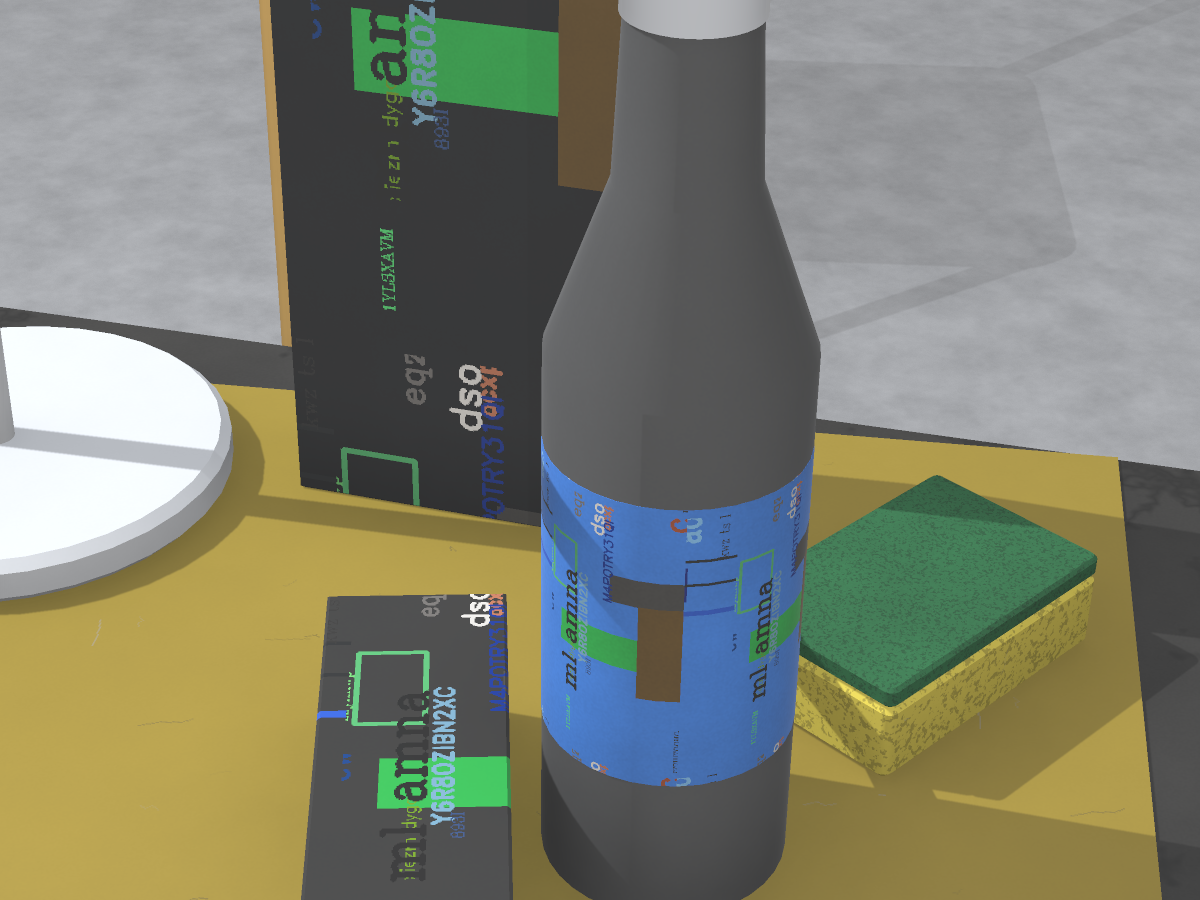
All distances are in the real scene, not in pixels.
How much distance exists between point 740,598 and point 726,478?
0.106 feet

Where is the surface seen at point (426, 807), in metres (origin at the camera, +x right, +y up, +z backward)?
(-0.039, -0.080, -0.529)

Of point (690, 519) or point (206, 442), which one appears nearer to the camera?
point (690, 519)

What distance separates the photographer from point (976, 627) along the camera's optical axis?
60.5 cm

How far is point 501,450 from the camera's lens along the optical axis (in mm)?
682

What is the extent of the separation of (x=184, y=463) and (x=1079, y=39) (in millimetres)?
2464

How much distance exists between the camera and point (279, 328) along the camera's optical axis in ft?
7.645

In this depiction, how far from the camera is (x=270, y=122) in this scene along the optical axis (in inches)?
84.10

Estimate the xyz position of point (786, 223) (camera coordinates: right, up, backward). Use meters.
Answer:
(0.201, 0.244, -2.540)

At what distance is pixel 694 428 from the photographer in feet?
1.586

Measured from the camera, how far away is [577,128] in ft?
2.038

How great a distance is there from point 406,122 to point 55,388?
16.5cm

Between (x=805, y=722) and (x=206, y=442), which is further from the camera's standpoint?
(x=206, y=442)

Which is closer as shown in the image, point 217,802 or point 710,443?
point 710,443

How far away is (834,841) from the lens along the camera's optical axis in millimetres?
579

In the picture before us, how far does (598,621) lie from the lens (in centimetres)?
51.6

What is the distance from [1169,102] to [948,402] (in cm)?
78.8
